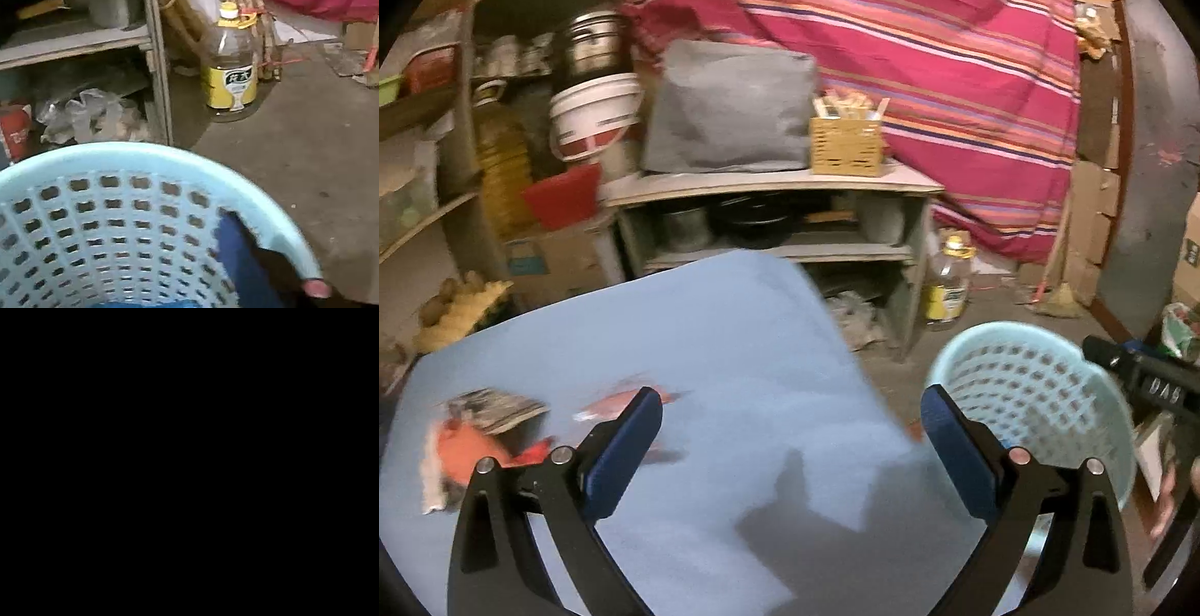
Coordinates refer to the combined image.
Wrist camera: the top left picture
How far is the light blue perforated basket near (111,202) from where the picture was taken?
11.1 inches
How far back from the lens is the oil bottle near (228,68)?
36.8 inches
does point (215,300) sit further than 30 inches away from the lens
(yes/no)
no
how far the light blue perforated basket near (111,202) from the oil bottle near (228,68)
28.5 inches
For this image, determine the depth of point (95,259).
12.6 inches
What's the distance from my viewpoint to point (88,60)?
37.9 inches
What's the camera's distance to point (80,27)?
28.8 inches
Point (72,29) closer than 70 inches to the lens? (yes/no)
yes
